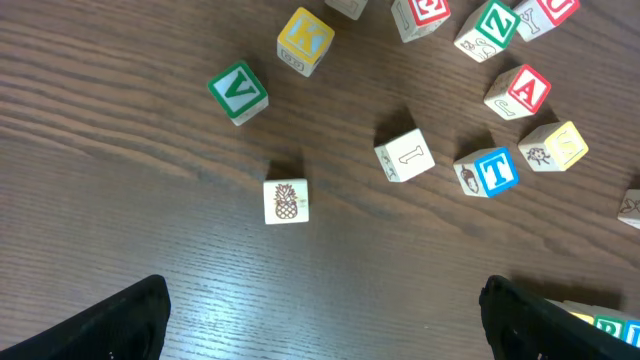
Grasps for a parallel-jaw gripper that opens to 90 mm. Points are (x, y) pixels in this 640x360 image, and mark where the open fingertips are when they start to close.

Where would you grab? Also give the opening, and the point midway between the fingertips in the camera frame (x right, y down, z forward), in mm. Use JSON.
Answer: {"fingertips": [[250, 200], [319, 197]], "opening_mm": 52, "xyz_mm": [-27, 14, 246]}

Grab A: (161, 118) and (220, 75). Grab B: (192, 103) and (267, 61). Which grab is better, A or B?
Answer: B

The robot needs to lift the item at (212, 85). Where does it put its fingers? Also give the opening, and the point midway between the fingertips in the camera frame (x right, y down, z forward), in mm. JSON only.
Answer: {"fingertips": [[211, 118], [269, 77]], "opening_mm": 52, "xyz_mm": [-60, -61, 241]}

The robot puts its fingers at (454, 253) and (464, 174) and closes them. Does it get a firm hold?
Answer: No

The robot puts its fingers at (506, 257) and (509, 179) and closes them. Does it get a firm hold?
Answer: No

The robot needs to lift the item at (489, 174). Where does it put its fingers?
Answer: [[475, 212], [478, 133]]

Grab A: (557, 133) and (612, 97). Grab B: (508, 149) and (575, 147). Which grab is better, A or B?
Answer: B

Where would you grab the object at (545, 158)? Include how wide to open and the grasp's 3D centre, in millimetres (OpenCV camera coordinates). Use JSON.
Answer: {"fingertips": [[525, 125], [554, 173]], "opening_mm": 50, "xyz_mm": [187, -27, 276]}

